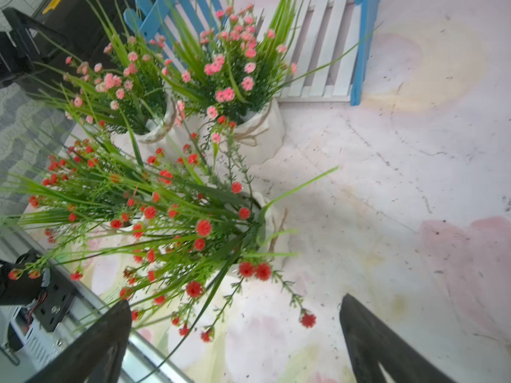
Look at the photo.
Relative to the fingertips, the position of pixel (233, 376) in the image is lower.
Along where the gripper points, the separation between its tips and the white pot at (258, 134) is 21.1cm.
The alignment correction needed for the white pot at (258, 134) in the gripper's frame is 3.0cm to the right and 2.2cm up.
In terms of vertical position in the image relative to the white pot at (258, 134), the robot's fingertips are further down.
